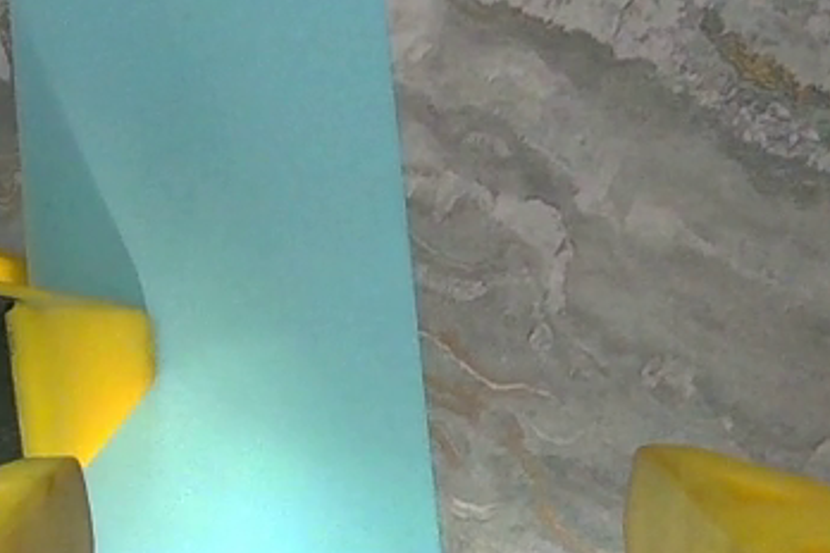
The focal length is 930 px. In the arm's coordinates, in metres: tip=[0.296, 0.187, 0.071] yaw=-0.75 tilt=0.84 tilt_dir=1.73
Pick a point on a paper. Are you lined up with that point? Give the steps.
Paper: at (215, 184)
Spot straight below the gripper: (611, 393)
Gap right in the picture ~ -0.084 m
Gap up in the picture ~ 0.031 m
Picture right, in the arm's axes = (cos(yaw), sin(yaw)) = (cos(-0.75), sin(-0.75)) = (0.732, -0.682)
Picture up, in the arm's axes = (-sin(yaw), cos(yaw)) = (0.682, 0.732)
Move = gap right * picture right + gap up * picture up = -0.084 * (0.732, -0.682) + 0.031 * (0.682, 0.732) = (-0.040, 0.080) m
Goal = tip + move = (0.296, 0.187) + (-0.040, 0.080) = (0.256, 0.267) m
Length of the move = sqrt((-0.040)**2 + 0.080**2) = 0.089 m
Lined up (within 0.02 m)? 0.089 >= 0.02, so no
